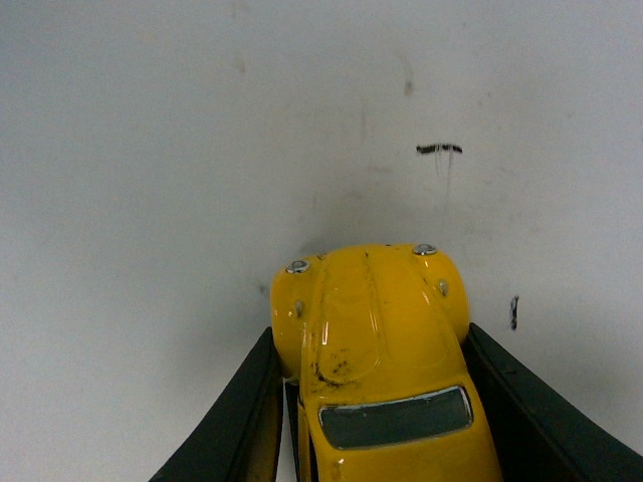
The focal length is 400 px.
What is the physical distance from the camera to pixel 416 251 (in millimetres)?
91

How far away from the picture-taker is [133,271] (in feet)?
0.347

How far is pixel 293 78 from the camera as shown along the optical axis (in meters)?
0.117

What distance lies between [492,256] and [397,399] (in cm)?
5.9

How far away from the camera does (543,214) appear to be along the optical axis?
11.7 centimetres

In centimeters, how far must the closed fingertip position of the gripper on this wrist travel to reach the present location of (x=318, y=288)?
2.3

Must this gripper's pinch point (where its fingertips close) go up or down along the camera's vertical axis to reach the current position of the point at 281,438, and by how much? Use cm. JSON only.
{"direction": "down", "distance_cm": 2.6}

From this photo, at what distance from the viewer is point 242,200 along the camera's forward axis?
4.34 inches

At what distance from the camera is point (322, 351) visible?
0.078m

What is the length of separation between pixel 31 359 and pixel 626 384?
0.528 ft

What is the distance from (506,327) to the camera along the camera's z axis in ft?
0.366

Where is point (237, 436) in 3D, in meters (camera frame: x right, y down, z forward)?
(-0.014, 0.031, 0.065)

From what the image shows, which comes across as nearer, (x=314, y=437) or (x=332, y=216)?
(x=314, y=437)

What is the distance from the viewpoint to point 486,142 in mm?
119

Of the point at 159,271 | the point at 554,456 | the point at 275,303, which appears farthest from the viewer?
the point at 159,271

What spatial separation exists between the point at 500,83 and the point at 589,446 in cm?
10.2

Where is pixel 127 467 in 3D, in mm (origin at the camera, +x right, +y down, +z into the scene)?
(-49, 56, 100)

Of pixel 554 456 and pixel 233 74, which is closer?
pixel 554 456

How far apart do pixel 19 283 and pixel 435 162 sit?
0.389 ft

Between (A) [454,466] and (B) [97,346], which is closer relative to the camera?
(A) [454,466]

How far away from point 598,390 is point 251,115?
0.125 m

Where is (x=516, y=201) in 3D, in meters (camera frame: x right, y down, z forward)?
(0.057, -0.013, 0.117)

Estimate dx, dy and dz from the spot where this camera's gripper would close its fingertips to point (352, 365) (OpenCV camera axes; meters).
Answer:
(-0.002, 0.000, -0.024)

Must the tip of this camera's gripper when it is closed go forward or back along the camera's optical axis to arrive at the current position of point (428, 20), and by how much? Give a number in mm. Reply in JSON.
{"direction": "forward", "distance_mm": 23}

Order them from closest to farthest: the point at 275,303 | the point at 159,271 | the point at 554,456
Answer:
the point at 554,456 < the point at 275,303 < the point at 159,271

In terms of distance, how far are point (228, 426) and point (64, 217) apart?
7.7cm

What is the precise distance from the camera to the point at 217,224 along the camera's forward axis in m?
0.109
